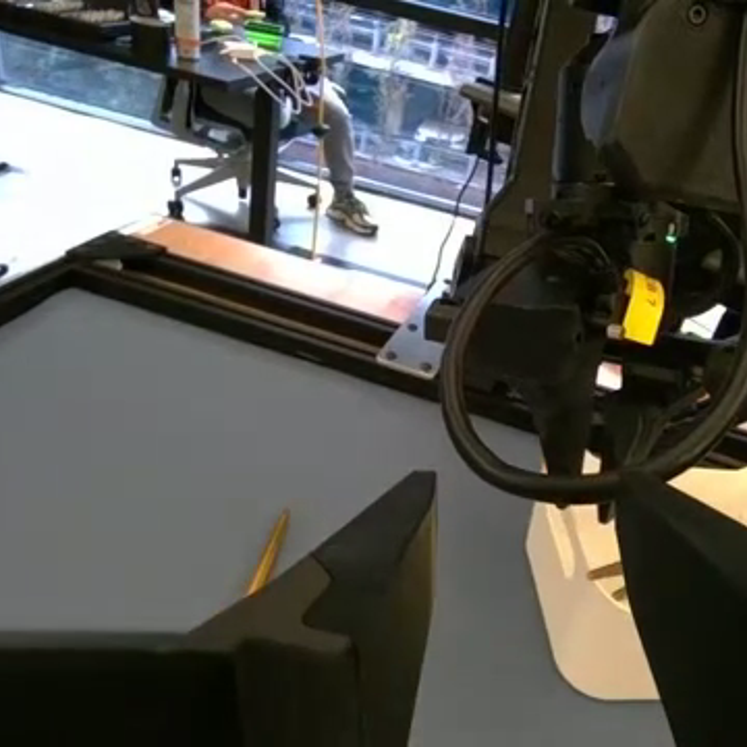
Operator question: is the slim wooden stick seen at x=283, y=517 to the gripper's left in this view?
Yes
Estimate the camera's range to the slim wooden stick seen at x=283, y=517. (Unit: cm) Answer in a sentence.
The camera sees the slim wooden stick seen at x=283, y=517 at a depth of 40.6 cm.
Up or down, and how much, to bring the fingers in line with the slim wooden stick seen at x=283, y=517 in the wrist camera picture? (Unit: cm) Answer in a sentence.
The up/down offset of the slim wooden stick seen at x=283, y=517 from the tool axis, in the gripper frame, is 16.1 cm down.
